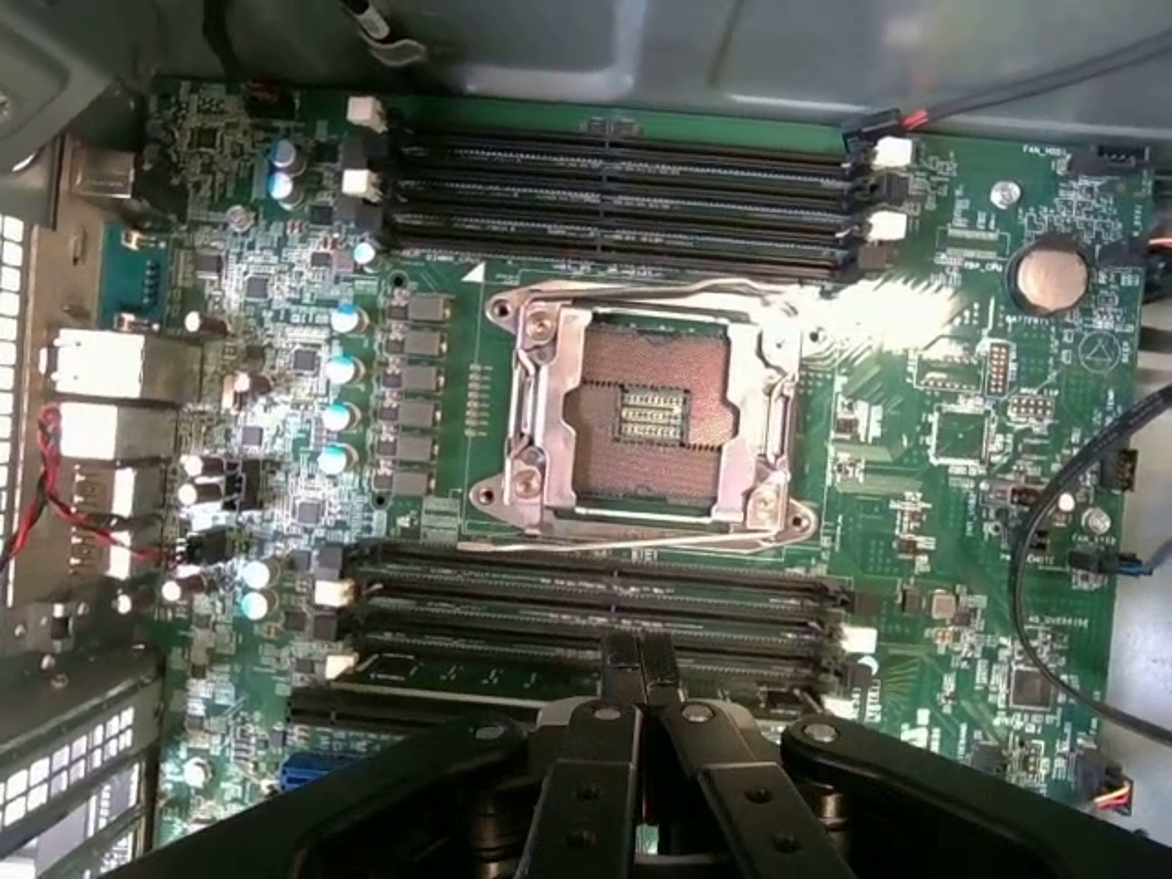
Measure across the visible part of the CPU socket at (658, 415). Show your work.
True size ≈ 8.2 cm
Edge pixels: (510, 415), (793, 415)
Size in the image = 793 - 510 = 283 px
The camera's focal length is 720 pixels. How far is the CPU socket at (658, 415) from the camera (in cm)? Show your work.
Depth = focal length · true size / size in the image = 720 · 8.2 / 283 = 20.9 cm
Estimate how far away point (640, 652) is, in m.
0.14
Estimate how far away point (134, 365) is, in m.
0.19
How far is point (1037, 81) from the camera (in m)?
0.18
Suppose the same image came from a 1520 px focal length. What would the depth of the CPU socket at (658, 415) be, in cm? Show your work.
Depth = focal length · true size / size in the image = 1520 · 8.2 / 283 = 44.0 cm
